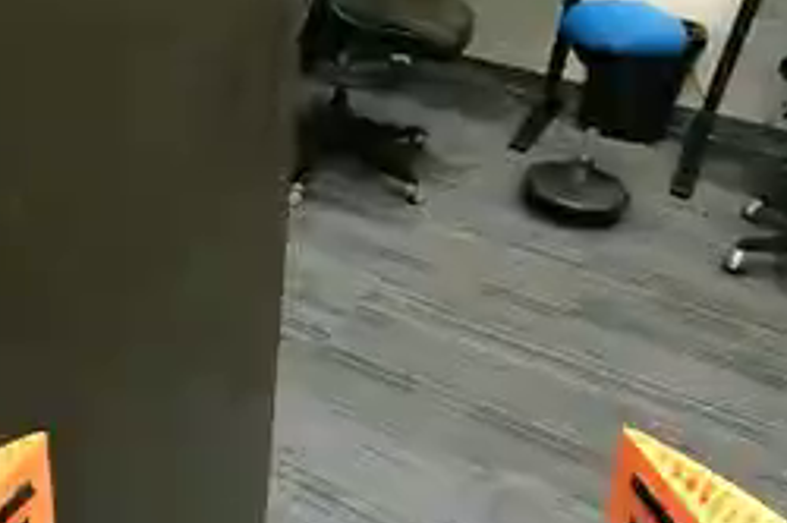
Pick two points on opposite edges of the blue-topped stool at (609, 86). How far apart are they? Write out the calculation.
Actual span ≈ 62.0 cm
Edges: (555, 219), (645, 1)
Span in the image = √((645 − 555)² + (219 − 1)²) = 236 px
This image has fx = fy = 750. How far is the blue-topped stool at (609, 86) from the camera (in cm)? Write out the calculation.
Distance = focal length × actual span / span in the image = 750 × 62.0 / 236 = 197.0 cm
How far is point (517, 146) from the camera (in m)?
2.613
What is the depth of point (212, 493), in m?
0.770
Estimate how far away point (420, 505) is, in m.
1.325
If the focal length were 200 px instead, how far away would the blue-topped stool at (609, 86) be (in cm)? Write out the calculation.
Distance = focal length × actual span / span in the image = 200 × 62.0 / 236 = 52.5 cm
